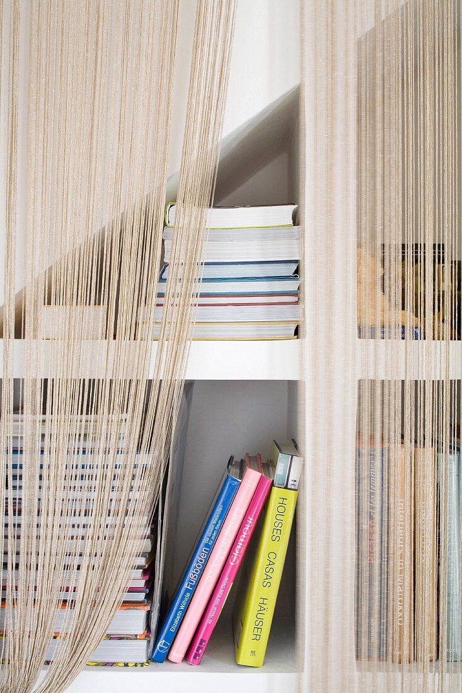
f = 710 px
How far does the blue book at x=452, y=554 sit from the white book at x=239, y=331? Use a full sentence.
The actual distance between the white book at x=239, y=331 and the blue book at x=452, y=554 is close to 16.3 inches.
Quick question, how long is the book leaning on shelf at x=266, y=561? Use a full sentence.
Based on the photo, the length of the book leaning on shelf at x=266, y=561 is estimated at 12.3 inches.
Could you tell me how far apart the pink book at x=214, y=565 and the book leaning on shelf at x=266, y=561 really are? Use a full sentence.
Between the pink book at x=214, y=565 and the book leaning on shelf at x=266, y=561, the distance is 2.8 inches.
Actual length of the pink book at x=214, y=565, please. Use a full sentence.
The real-world length of the pink book at x=214, y=565 comes to approximately 11.3 inches.
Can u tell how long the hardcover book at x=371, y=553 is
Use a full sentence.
The true length of the hardcover book at x=371, y=553, not its pixel size, is 11.2 inches.
